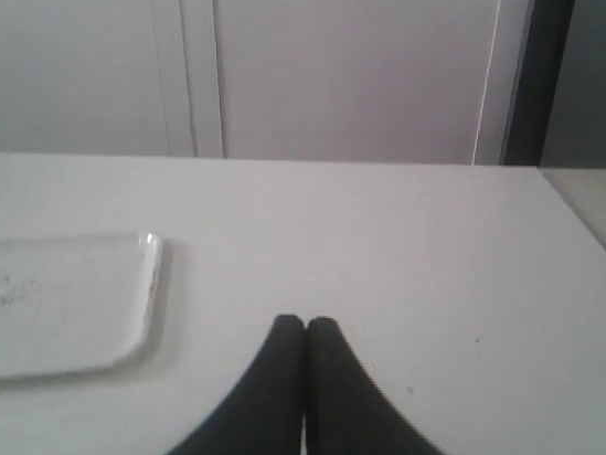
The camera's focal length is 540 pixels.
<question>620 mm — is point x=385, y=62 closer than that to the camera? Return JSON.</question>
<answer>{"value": false}</answer>
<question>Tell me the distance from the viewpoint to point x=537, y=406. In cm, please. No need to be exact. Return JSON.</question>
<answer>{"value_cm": 37}</answer>
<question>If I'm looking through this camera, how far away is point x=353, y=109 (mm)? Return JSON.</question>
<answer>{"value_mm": 1145}</answer>
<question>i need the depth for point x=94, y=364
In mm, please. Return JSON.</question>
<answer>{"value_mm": 388}</answer>
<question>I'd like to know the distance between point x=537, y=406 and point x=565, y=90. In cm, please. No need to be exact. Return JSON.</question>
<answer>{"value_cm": 86}</answer>
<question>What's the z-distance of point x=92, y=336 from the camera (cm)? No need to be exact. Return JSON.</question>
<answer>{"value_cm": 42}</answer>
